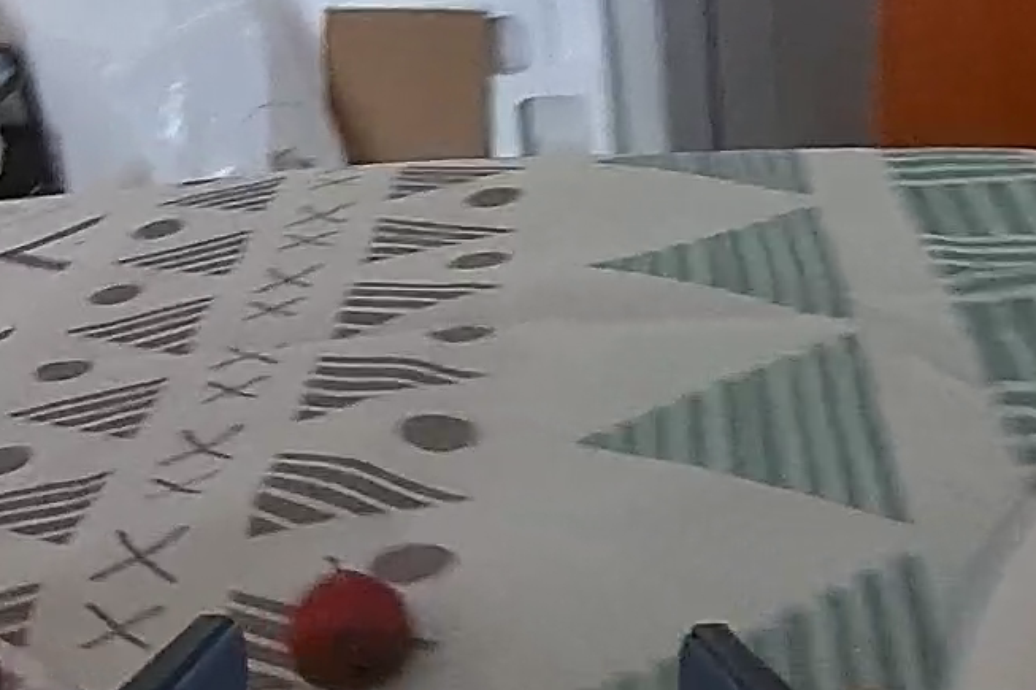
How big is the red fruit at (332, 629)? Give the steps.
Actual size ≈ 2.4 cm
Edges: (289, 629), (411, 629)
Size in the image = 411 − 289 = 122 px
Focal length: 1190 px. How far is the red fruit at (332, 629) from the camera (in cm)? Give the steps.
Depth = focal length × actual size / size in the image = 1190 × 2.4 / 122 = 23.4 cm
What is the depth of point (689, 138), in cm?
162.2
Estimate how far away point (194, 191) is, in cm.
45.7
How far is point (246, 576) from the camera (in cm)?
25.5
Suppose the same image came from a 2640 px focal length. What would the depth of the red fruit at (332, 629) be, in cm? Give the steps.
Depth = focal length × actual size / size in the image = 2640 × 2.4 / 122 = 51.9 cm
